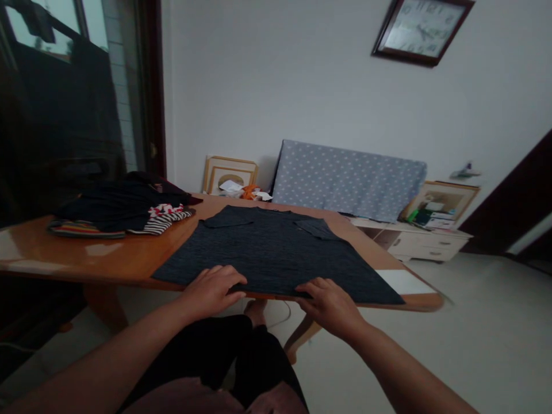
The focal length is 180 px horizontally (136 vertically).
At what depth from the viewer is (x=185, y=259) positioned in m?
0.448

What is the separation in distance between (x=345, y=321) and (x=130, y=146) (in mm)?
1852

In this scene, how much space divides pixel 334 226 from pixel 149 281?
74.1 centimetres

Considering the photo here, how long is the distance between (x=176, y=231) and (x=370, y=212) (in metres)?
1.851

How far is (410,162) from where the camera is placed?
1.696 meters

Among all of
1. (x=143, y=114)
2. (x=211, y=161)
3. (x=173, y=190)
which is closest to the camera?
(x=173, y=190)

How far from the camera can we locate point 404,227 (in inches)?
75.13

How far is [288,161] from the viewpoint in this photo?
1.521m

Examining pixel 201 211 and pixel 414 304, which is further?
pixel 201 211

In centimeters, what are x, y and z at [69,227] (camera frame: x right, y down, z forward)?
(-58.4, 7.6, 47.4)

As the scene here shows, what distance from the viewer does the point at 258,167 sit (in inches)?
69.04

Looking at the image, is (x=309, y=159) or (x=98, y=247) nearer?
(x=98, y=247)

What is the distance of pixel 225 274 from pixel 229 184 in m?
1.495

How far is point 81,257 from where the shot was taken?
1.366ft

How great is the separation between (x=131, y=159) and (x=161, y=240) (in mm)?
1359

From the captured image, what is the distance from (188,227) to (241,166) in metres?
1.317

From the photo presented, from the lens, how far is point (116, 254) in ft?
1.416

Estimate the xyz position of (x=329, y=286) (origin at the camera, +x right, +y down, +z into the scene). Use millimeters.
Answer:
(108, 215, 375)

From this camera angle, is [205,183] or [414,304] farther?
[205,183]

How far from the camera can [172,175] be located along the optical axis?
168.1 cm

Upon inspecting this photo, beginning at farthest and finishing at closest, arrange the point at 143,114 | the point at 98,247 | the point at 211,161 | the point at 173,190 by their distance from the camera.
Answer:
the point at 211,161, the point at 143,114, the point at 173,190, the point at 98,247

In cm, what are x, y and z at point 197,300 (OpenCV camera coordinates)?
(-13.1, 20.7, 28.8)

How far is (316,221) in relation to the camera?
90.8 cm
